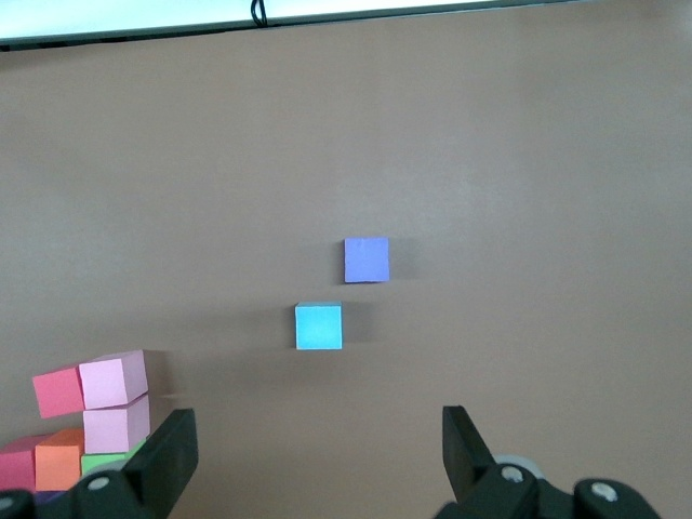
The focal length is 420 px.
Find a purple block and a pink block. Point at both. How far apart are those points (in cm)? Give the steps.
Purple block: pixel (366, 254), depth ≈ 56.1 cm
Pink block: pixel (114, 429), depth ≈ 56.1 cm
Gap in the image plane ≈ 41.5 cm
Depth gap = 56.1 − 56.1 = 0.0 cm
Distance = √(gap in the image plane² + depth gap²) = √(41.5² + 0.0²) = 41.5 cm
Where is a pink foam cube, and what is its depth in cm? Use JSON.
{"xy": [17, 460], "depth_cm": 56.6}
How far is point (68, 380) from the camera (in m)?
0.563
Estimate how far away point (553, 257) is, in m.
0.616
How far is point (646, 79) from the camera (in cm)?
61.1
